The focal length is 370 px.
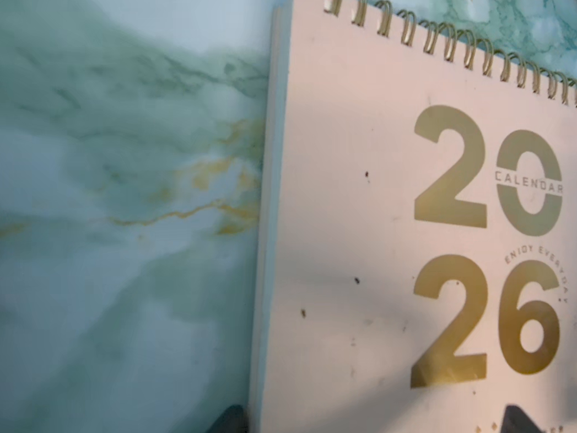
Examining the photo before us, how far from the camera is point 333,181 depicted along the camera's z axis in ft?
0.336

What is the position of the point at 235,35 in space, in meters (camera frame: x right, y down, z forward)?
(-0.013, -0.045, 0.104)

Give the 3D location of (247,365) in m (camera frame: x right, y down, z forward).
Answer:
(-0.010, 0.037, 0.104)

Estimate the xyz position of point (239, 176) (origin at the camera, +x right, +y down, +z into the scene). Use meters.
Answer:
(-0.012, -0.010, 0.104)

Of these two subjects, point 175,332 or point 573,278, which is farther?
point 573,278

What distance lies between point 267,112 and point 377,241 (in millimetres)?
46

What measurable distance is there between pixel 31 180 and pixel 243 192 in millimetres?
43

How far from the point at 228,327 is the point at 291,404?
25 millimetres

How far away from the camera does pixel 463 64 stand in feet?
0.393

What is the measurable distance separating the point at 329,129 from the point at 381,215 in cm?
2.8

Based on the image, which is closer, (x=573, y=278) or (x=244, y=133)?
(x=244, y=133)

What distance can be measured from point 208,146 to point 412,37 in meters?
0.070

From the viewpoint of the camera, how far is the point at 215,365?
10.1 centimetres

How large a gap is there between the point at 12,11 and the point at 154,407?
3.29 inches

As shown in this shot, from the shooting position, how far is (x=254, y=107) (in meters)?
0.105

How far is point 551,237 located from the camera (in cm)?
12.6

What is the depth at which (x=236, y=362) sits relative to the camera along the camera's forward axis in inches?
4.04

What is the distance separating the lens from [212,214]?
0.101 m

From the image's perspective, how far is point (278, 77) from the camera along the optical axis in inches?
4.10

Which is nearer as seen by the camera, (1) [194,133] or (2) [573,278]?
(1) [194,133]

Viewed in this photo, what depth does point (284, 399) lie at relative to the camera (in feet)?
0.310
